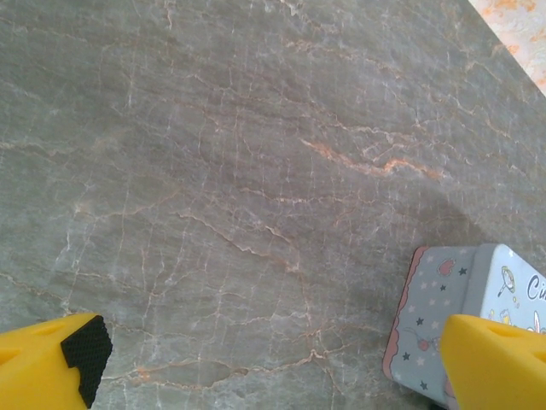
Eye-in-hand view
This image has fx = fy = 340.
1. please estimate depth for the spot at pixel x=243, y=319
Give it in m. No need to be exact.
0.23
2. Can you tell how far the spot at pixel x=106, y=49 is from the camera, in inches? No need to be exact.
8
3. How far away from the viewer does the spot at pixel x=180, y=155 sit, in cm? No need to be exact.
23
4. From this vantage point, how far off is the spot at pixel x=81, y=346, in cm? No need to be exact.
8
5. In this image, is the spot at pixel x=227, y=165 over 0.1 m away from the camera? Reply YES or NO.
YES.
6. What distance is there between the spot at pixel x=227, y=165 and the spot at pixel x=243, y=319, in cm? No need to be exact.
11
